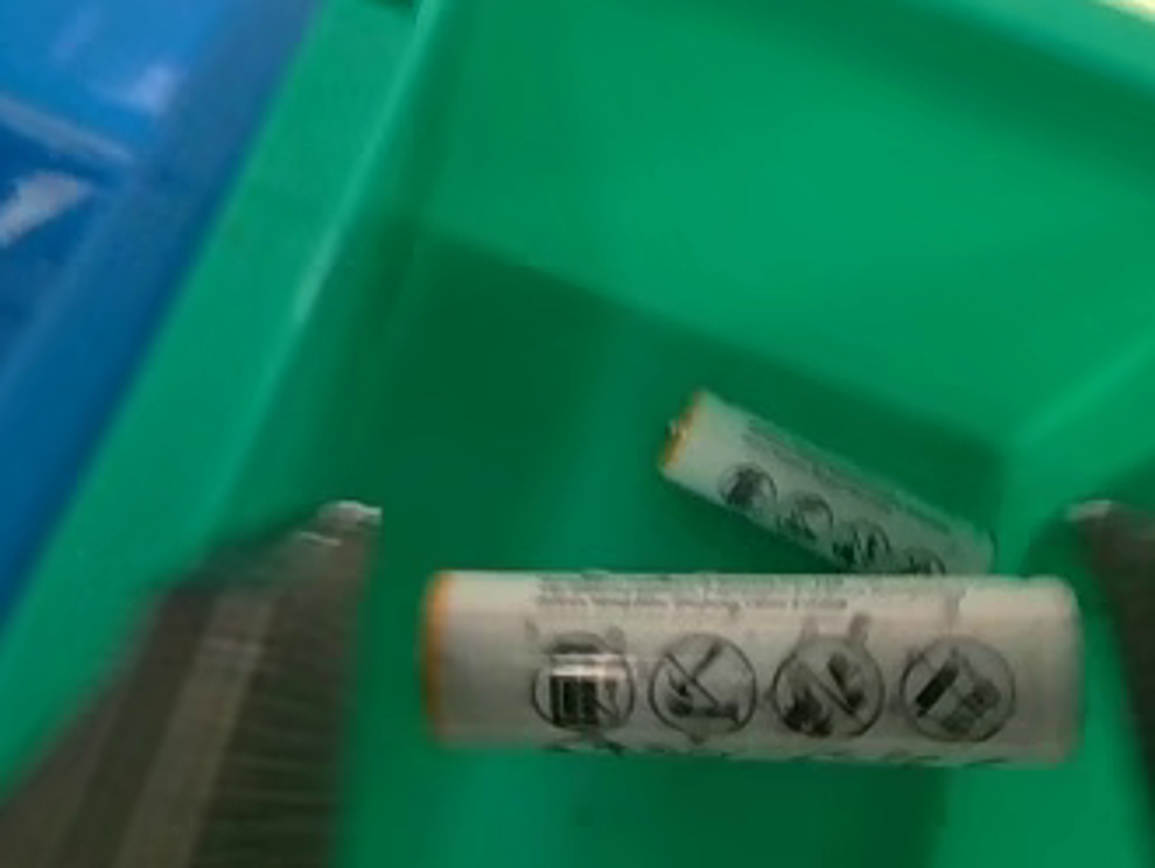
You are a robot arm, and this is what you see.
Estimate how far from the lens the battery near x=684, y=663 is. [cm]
~10.9cm

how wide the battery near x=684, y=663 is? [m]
~0.014m

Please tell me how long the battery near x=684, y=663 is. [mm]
~50mm

